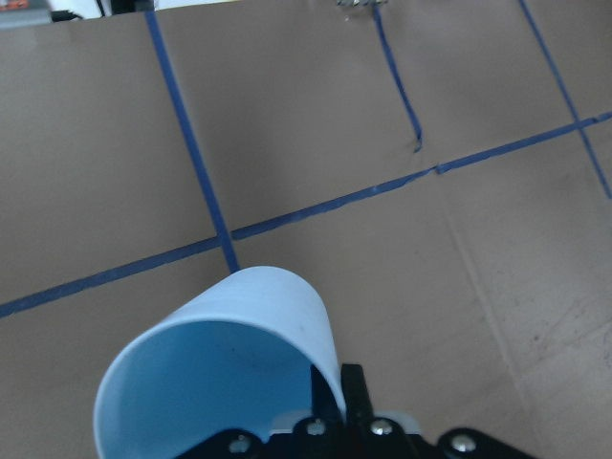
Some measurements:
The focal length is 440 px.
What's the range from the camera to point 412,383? About 43.2 cm.
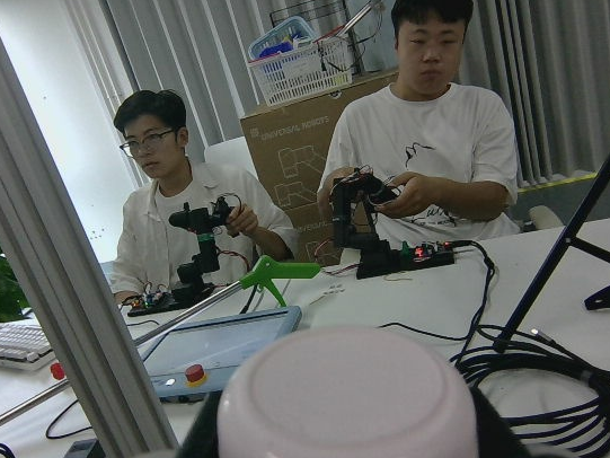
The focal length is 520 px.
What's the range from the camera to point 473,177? About 142.1 cm.
